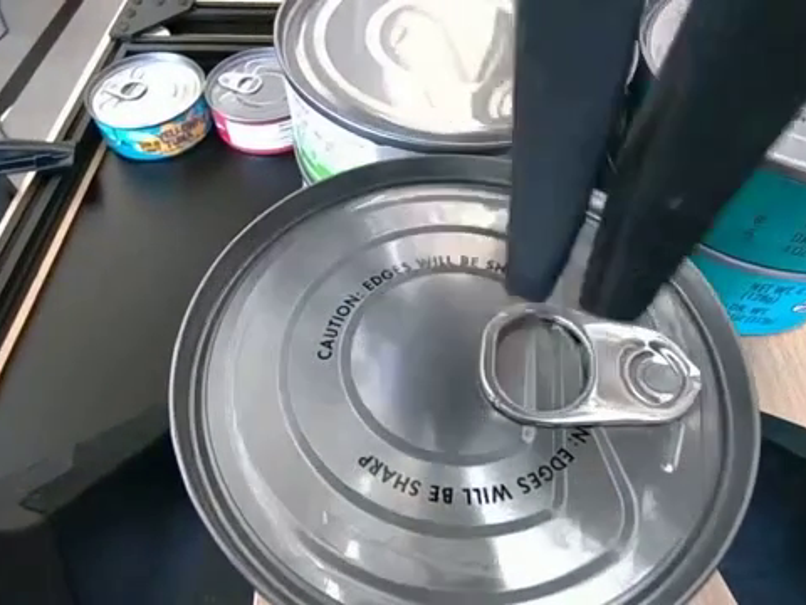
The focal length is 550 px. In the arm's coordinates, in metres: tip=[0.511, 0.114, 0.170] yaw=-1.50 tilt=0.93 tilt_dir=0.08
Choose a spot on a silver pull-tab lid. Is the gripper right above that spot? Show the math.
Silver pull-tab lid: at (643, 377)
Where the gripper would land: (446, 402)
Error right in the picture: about 0.029 m
Error up in the picture: about -0.008 m (as if seen from straight overhead; perspective puts the point's pixel above the landing spot)
Picture right, in the arm's axes = (cos(yaw), sin(yaw)) = (cos(-1.50), sin(-1.50)) = (0.071, -0.997)
Picture up, in the arm's axes = (-sin(yaw), cos(yaw)) = (0.997, 0.071)
Move = error right * picture right + error up * picture up = 0.029 * (0.071, -0.997) + (-0.008) * (0.997, 0.071) = (-0.006, -0.029) m
Target = tip + move = (0.511, 0.114) + (-0.006, -0.029) = (0.505, 0.085) m
Distance to move = sqrt((-0.006)^2 + (-0.029)^2) = 0.030 m
Lined up (within 0.02 m)? 0.030 >= 0.02, so no
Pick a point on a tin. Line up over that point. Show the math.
Tin: at (146, 106)
Where the gripper would land: (446, 402)
Error right in the picture: about -0.187 m
Error up in the picture: about 0.278 m
Picture right, in the arm's axes = (cos(yaw), sin(yaw)) = (cos(-1.50), sin(-1.50)) = (0.071, -0.997)
Picture up, in the arm's axes = (-sin(yaw), cos(yaw)) = (0.997, 0.071)
Move = error right * picture right + error up * picture up = -0.187 * (0.071, -0.997) + 0.278 * (0.997, 0.071) = (0.264, 0.206) m
Target = tip + move = (0.511, 0.114) + (0.264, 0.206) = (0.775, 0.320) m
Distance to move = sqrt(0.264^2 + 0.206^2) = 0.335 m
Lined up already (within 0.02 m)? 0.335 >= 0.02, so no
